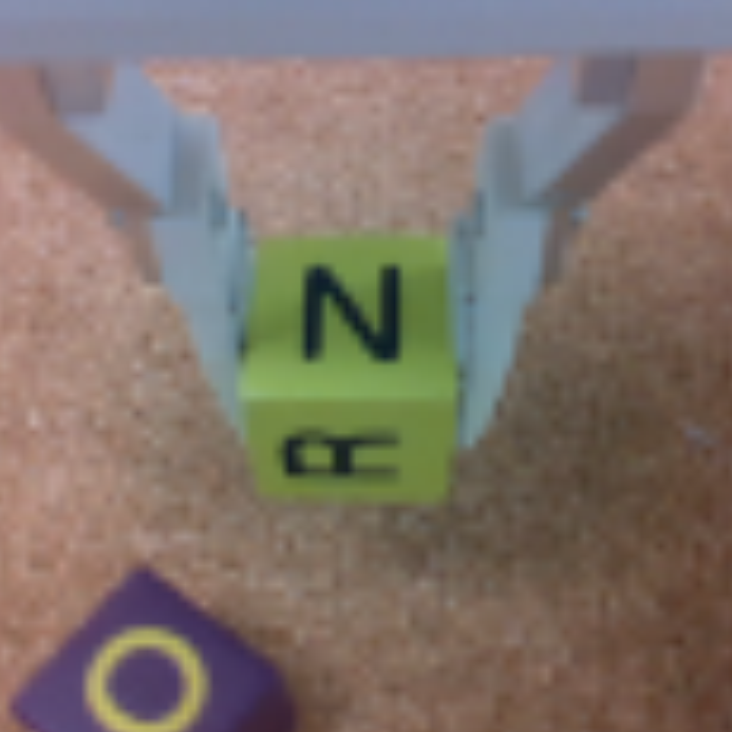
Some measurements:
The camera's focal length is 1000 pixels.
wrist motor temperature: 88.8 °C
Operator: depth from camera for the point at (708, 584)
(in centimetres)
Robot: 22.0 cm from the camera.
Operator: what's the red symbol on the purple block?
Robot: the symbol on the purple block is actually yellow, and it's a ring or letter o.
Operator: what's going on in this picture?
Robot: a gripper has its two fingers on either side of a lettered block above a speckled tan surface, with another block partly in view at the lower left.
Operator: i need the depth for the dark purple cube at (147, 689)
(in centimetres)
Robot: 17.7 cm, roughly.
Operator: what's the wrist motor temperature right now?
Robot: the wrist motor is at 88.8 °C.
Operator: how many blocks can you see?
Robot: two blocks
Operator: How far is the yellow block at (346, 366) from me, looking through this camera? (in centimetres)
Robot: 16.8 cm or so.
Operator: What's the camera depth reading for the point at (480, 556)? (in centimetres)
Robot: Approximately 22.7 cm.
